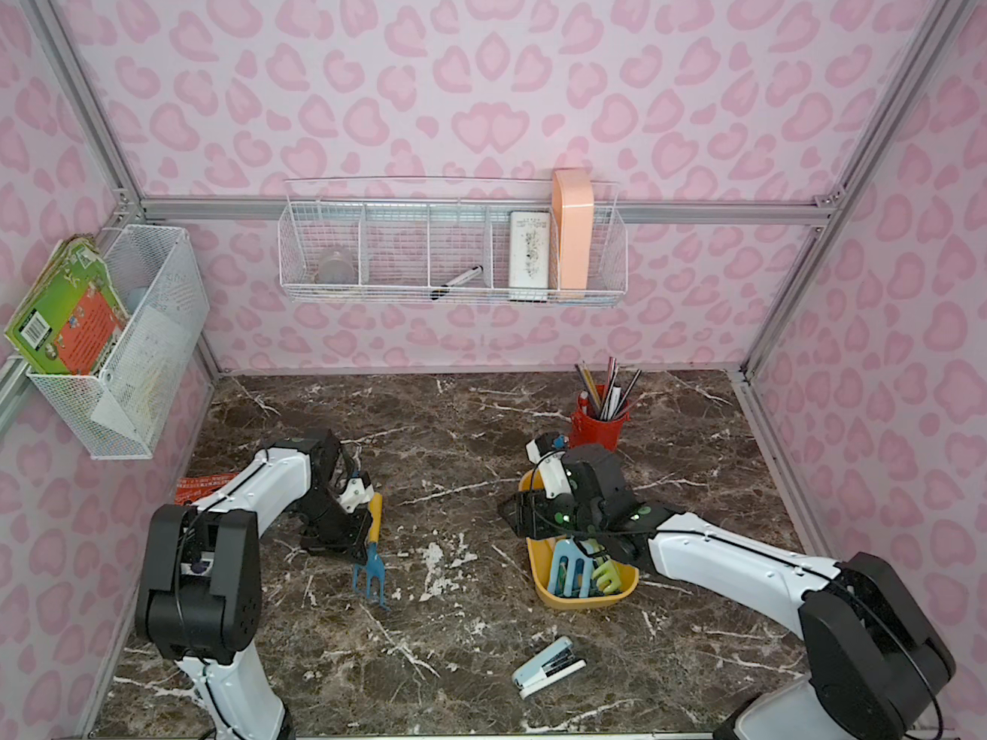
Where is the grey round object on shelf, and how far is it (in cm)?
(335, 271), 98.1 cm
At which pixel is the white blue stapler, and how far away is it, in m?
(550, 667), 0.819 m
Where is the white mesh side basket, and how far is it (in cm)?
(130, 409), 72.8 cm
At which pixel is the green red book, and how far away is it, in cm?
(71, 319), 73.4 cm
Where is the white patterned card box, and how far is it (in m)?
(529, 232), 0.932 m
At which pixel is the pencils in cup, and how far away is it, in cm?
(608, 401), 104.7 cm
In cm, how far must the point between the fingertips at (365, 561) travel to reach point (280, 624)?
16.2
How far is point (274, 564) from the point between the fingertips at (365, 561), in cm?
16.7
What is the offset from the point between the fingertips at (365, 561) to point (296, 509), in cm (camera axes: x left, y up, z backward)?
7.5, 10.6, 13.6
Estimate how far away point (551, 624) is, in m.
0.883
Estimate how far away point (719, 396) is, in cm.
119.1
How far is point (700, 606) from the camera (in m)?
0.900
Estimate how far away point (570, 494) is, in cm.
73.1
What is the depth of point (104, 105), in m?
0.851
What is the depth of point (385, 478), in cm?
106.2
